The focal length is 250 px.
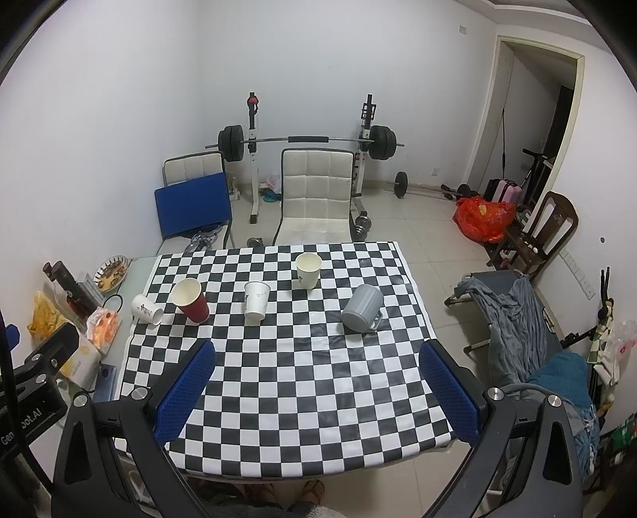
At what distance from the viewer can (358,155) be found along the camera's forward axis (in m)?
2.175

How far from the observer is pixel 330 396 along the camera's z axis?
0.518m

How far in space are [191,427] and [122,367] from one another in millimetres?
285

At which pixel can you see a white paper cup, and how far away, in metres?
(146, 309), 0.577 metres

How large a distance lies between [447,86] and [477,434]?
2.968 meters

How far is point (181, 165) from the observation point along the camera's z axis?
125.3cm

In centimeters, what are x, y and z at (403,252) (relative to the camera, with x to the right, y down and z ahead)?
(72.1, -15.9, 196.5)

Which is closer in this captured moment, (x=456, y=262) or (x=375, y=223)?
(x=456, y=262)

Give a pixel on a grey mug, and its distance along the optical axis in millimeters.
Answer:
(363, 308), 600 millimeters

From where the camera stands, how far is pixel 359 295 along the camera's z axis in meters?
0.630

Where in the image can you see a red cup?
[191, 300]

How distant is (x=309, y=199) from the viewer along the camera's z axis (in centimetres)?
140.6

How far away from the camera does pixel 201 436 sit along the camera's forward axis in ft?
1.383

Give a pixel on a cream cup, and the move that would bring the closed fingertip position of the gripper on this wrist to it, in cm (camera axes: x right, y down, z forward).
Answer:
(307, 270), offset (-2.5, -3.8, 53.7)

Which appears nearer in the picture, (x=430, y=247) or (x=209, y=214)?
(x=209, y=214)

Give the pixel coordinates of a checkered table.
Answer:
(302, 383)

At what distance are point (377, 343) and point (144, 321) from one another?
691 mm

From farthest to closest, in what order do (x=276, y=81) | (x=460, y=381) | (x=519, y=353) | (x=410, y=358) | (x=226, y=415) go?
(x=276, y=81) → (x=519, y=353) → (x=410, y=358) → (x=226, y=415) → (x=460, y=381)

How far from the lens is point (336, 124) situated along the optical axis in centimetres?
210.7

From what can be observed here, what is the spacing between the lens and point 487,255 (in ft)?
6.619

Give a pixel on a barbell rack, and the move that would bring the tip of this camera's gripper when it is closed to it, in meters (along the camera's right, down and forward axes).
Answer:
(306,140), offset (-0.085, -1.128, 1.715)

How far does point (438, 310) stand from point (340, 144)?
176.7 centimetres

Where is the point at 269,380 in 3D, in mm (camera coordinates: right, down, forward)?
(-112, 260, 539)
